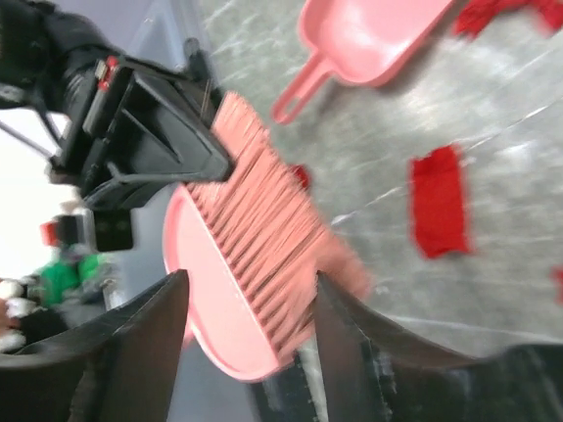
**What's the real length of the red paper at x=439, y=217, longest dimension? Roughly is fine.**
about 9 cm

